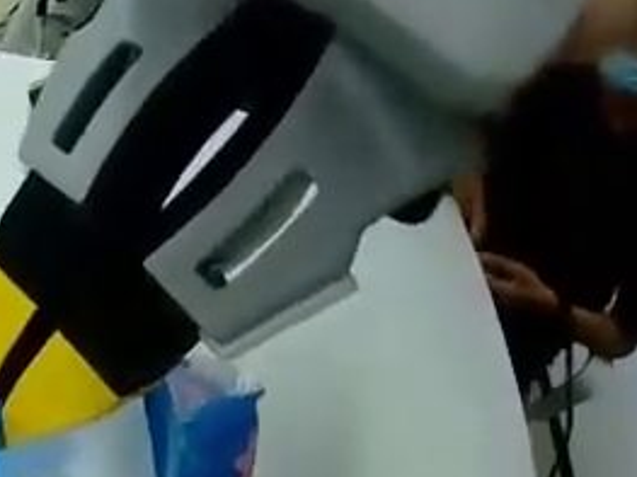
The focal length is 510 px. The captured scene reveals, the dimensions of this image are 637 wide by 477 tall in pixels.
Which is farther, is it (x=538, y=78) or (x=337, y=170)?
(x=337, y=170)

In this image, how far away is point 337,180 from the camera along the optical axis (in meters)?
0.085

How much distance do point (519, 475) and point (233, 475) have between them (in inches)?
9.99

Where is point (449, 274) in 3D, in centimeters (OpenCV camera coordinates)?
(11.3, 2.7, 43.0)

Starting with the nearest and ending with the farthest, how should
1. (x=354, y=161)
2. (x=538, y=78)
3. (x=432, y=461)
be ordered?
1. (x=538, y=78)
2. (x=354, y=161)
3. (x=432, y=461)

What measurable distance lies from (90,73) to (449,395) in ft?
0.966

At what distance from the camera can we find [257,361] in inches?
10.40

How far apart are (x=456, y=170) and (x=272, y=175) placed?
3.1cm

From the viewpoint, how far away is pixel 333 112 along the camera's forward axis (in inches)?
3.30

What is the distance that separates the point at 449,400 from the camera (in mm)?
314

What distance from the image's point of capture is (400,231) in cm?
44.3

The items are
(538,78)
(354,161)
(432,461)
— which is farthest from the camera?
(432,461)

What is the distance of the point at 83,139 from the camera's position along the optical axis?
3.50 inches

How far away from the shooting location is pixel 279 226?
0.088 metres

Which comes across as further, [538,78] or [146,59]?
[146,59]

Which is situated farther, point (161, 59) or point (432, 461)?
point (432, 461)

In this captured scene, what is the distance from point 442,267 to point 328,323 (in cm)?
15.9

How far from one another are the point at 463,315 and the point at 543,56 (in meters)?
0.356

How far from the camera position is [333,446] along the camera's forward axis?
24.6 centimetres

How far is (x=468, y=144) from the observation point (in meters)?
0.081

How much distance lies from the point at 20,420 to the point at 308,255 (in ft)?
0.247

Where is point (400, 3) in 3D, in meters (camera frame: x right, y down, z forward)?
(0.012, -0.030, 0.060)

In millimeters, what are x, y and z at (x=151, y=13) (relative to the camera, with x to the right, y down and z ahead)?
(-27, -43, 84)
